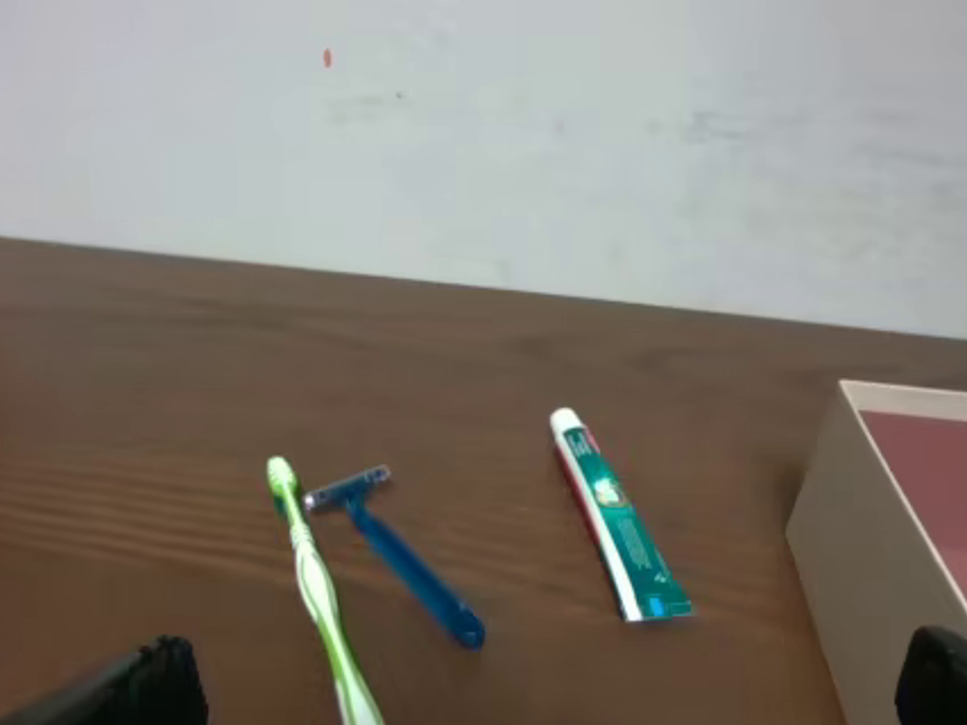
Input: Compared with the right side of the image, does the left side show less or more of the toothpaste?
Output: less
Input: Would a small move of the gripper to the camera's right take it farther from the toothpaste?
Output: no
